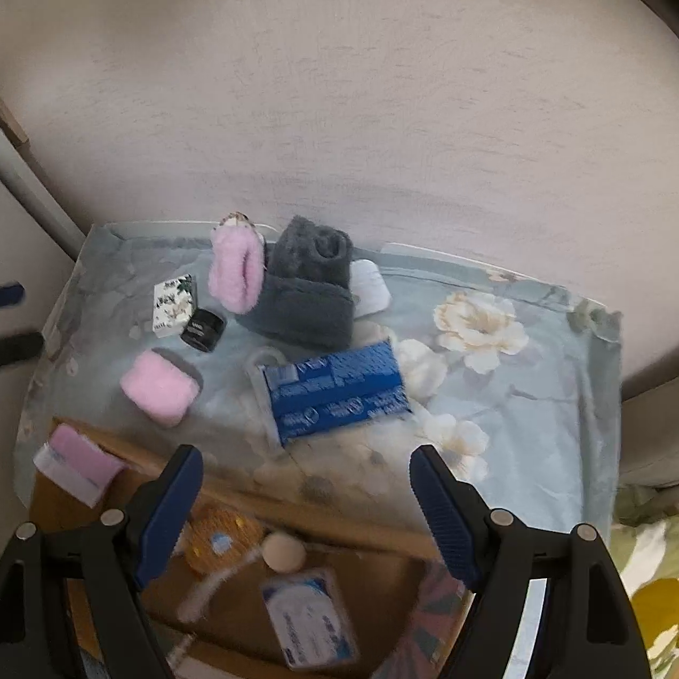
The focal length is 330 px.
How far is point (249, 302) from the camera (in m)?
0.30
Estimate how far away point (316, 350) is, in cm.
30.5
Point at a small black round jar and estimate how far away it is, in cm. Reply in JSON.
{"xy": [204, 331], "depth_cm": 30.4}
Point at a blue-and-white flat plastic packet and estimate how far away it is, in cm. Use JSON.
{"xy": [336, 392], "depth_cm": 27.2}
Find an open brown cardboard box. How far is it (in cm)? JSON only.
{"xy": [288, 512], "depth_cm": 17.4}
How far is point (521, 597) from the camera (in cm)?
4.3
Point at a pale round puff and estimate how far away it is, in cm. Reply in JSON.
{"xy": [284, 552], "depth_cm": 22.4}
